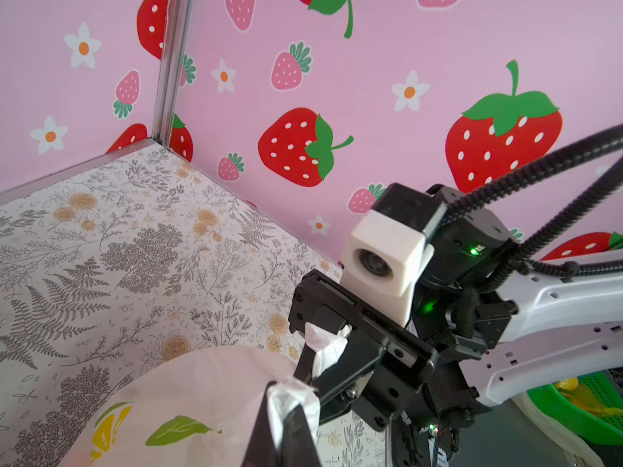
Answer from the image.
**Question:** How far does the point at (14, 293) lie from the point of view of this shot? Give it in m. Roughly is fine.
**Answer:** 0.29

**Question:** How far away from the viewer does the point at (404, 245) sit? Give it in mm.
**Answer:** 126

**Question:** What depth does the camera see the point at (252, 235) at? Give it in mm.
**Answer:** 594

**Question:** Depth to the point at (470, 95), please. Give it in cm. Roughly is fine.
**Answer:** 51

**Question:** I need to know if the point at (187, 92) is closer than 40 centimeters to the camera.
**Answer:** No

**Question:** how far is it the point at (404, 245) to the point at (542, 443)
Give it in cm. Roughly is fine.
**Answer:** 85

